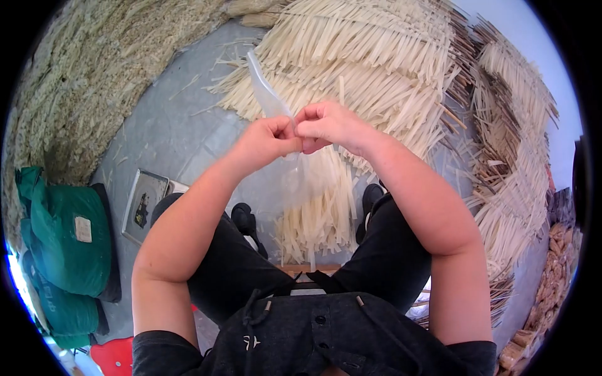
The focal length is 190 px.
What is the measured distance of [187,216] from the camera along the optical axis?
0.219 meters

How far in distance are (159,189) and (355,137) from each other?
2.580ft

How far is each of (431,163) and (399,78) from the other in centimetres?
43.9

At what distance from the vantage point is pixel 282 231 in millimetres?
707

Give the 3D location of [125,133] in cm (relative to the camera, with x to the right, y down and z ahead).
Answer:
(-110.5, -33.2, 85.6)

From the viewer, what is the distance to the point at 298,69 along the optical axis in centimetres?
80.0

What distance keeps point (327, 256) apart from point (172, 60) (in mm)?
1592

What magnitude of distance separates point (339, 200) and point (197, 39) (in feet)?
5.061

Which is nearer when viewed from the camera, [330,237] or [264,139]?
[264,139]

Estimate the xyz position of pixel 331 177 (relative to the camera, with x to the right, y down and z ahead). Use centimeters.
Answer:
(14.1, -2.6, 72.3)

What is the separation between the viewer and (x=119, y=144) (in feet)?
2.761

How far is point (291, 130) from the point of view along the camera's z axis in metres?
0.285

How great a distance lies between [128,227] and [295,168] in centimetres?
82.1

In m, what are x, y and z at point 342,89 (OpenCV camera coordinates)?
(0.207, -0.415, 0.749)

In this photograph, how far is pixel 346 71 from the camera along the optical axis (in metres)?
0.739

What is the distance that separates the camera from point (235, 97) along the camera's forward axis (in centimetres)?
85.2

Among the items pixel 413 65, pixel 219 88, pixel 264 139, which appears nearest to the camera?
pixel 264 139

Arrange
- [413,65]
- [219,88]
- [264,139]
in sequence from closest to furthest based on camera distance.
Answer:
[264,139]
[413,65]
[219,88]

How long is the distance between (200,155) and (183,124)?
0.843 ft

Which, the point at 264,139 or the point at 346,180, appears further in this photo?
the point at 346,180

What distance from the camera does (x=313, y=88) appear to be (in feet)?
2.635

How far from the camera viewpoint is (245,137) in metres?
0.259

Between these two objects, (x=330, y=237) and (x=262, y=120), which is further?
(x=330, y=237)
